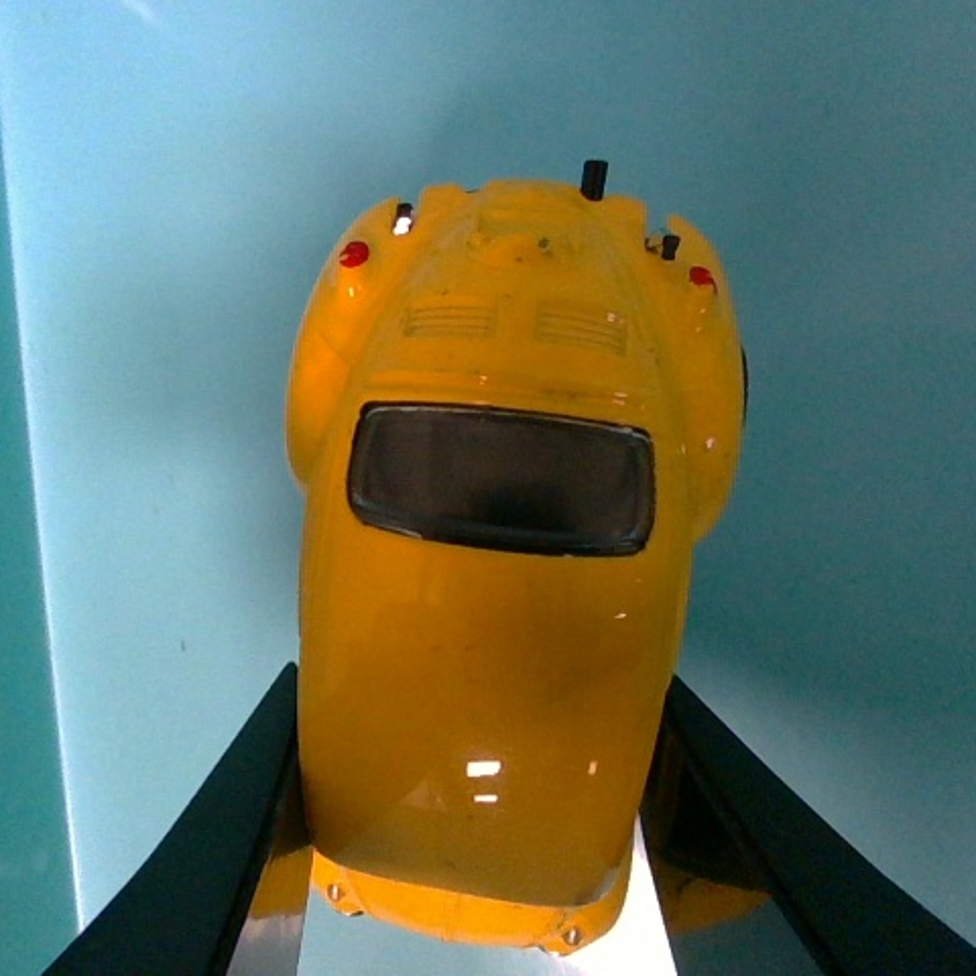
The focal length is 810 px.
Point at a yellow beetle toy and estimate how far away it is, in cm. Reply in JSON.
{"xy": [491, 611], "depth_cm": 7.1}
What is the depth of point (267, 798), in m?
0.071
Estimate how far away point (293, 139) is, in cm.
13.0
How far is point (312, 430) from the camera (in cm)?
8.6
